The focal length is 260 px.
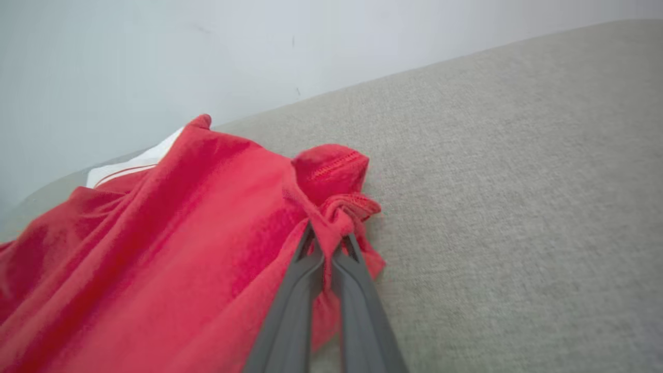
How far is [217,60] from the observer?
52.5 cm

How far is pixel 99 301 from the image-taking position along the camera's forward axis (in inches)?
6.30

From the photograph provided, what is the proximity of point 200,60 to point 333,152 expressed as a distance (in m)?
0.53

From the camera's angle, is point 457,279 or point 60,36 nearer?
point 457,279

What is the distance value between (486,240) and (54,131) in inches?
39.54

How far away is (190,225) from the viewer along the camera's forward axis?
18.2 cm

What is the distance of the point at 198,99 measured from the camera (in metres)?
0.59

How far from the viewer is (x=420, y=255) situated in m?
0.14

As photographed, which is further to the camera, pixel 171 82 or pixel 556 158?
pixel 171 82

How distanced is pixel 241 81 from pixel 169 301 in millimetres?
525

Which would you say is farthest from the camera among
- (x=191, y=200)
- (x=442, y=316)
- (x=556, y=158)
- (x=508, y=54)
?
(x=508, y=54)

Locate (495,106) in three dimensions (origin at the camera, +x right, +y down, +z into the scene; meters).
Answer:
(0.132, -0.063, 0.199)

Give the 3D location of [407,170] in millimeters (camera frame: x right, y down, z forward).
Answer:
(55, -11, 178)

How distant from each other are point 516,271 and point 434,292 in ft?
0.13

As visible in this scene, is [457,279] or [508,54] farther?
[508,54]

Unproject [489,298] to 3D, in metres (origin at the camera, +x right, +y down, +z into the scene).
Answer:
(0.073, 0.051, 0.114)

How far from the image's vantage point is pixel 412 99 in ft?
0.79

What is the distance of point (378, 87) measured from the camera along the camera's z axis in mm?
285

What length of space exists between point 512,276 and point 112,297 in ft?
0.77

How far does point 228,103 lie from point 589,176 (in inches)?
24.92

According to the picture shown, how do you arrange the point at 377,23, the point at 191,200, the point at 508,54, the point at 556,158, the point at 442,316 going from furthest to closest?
the point at 377,23 > the point at 508,54 > the point at 191,200 > the point at 556,158 > the point at 442,316

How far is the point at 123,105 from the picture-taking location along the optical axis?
604 millimetres

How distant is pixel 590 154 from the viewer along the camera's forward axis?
14.7 cm
